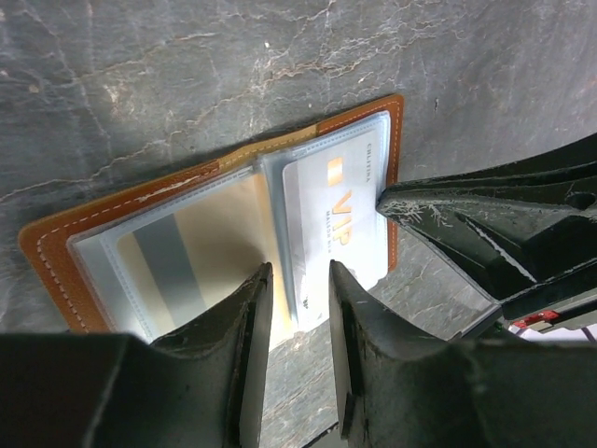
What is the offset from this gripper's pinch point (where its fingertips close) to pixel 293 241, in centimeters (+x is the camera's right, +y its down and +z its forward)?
(-0.2, -1.3, 0.5)

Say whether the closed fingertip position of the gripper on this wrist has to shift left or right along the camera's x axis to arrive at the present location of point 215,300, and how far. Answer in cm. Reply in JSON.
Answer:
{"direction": "left", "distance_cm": 3.2}

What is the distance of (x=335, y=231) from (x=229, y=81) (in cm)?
8.1

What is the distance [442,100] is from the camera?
20.0 centimetres

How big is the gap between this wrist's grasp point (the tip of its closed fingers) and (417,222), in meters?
0.07

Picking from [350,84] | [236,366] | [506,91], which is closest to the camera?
[236,366]

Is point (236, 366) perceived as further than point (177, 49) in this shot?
No

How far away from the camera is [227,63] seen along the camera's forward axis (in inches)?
4.43

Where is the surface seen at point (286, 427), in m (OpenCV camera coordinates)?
(-0.011, 0.129, 0.232)

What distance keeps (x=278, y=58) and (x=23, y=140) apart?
0.08 meters

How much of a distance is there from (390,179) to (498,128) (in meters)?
0.13

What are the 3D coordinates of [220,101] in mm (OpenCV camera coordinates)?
(-27, -39, 116)

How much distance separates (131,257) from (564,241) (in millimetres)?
178

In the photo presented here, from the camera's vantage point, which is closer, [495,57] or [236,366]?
[236,366]

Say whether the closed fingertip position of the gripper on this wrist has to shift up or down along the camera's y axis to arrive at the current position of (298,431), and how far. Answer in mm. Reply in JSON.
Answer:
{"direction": "down", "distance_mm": 120}

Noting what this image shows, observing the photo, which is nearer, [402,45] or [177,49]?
[177,49]

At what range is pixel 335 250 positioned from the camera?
17.3 centimetres

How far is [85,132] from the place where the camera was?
0.311 ft

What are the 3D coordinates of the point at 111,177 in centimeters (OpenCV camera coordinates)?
(-5.5, -1.3, 10.4)

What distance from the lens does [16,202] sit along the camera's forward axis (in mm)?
91

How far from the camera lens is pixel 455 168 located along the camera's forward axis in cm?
24.3

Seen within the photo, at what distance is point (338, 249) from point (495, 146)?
0.582 ft

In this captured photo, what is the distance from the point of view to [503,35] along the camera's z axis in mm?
216

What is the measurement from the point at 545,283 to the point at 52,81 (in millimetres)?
199

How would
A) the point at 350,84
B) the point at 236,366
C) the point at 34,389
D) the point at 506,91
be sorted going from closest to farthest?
the point at 34,389
the point at 236,366
the point at 350,84
the point at 506,91

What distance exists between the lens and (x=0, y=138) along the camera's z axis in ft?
0.28

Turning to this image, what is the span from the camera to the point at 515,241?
0.561 ft
